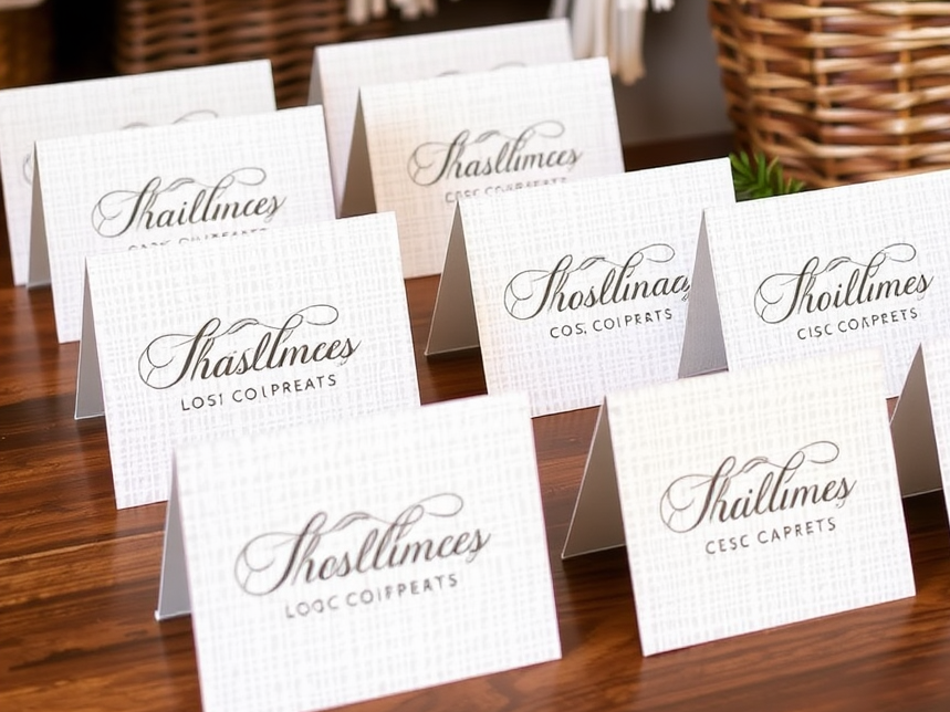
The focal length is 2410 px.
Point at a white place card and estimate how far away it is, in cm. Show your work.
Position in the image: (361, 556)
Opposite edges: (160, 606), (542, 514)
Size in the image = √((542 - 160)² + (606 - 514)²) = 393 px
True size ≈ 11.0 cm
Depth = focal length × true size / size in the image = 2410 × 11.0 / 393 = 67.5 cm
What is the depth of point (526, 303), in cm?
79.0
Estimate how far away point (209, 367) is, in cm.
75.4
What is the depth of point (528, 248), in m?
0.79
